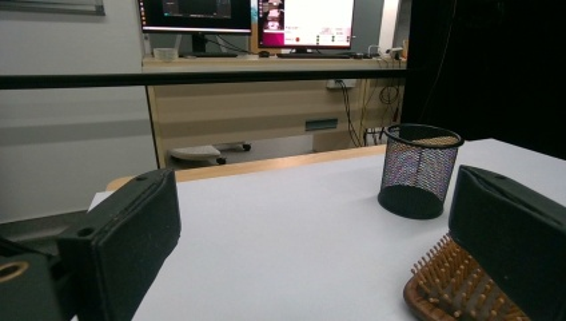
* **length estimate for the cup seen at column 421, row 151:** 126 mm
